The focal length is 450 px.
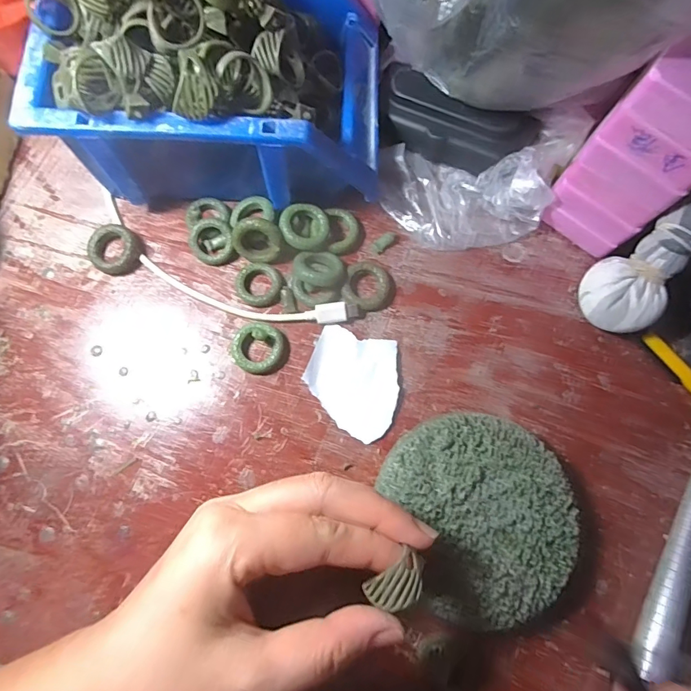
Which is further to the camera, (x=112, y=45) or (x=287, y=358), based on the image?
(x=287, y=358)

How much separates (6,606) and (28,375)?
12.2cm

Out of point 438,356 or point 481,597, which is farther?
point 438,356

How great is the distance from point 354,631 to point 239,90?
25.2 cm

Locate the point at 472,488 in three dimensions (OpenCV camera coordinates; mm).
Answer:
(66, 74, 231)

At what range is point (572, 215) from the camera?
27.5 cm

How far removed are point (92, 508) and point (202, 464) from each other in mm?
63

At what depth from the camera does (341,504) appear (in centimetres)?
18.8

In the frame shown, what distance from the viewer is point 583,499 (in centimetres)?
25.7

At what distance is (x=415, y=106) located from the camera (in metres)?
0.282

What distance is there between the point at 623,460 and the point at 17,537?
1.124 ft

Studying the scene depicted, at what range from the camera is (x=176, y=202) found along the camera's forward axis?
0.966 ft

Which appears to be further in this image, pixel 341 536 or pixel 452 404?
pixel 452 404

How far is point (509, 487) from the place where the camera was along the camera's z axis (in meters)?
0.232

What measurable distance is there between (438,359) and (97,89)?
22.9cm

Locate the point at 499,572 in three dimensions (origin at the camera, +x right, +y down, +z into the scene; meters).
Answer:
(0.077, 0.113, 0.223)

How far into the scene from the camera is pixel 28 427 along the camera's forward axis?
255 mm

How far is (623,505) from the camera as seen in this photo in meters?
0.256

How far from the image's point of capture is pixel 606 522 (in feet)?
0.829

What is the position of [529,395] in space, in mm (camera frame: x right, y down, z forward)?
(111, 30, 268)

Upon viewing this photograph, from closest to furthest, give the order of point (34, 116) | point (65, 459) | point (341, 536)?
point (341, 536)
point (34, 116)
point (65, 459)

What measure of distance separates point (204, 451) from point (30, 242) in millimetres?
177

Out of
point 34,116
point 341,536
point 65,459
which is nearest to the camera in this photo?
point 341,536
